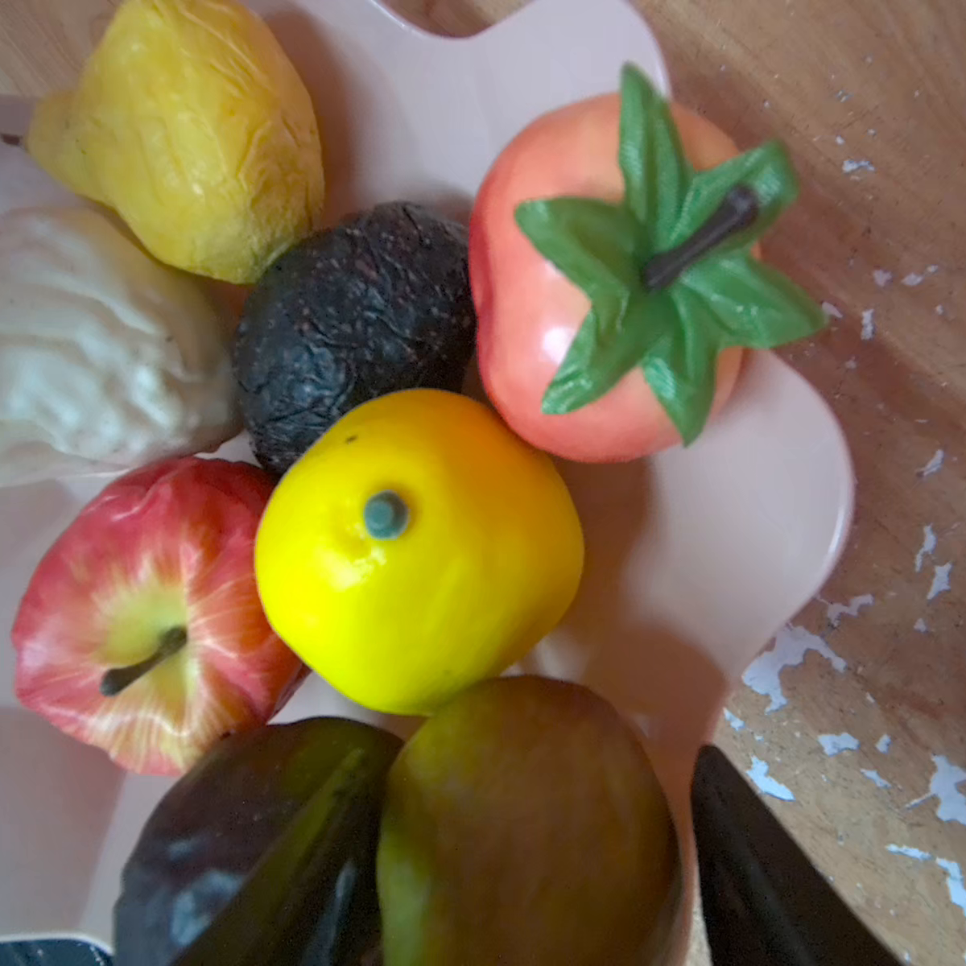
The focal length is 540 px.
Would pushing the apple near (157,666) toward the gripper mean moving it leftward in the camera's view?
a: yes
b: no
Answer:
b
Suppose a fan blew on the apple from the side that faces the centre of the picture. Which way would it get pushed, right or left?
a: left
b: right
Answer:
a
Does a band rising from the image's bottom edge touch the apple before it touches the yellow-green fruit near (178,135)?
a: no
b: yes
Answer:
b
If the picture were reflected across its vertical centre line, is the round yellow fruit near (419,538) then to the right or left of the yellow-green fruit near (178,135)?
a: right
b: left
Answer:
b
